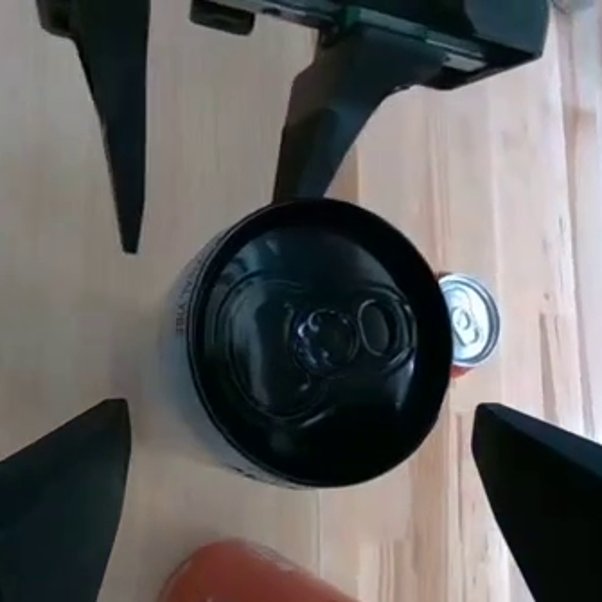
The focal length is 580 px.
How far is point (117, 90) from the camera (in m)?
0.157
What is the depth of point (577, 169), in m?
0.558
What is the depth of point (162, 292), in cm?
25.7
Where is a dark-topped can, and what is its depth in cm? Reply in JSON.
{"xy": [309, 360], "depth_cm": 11.1}
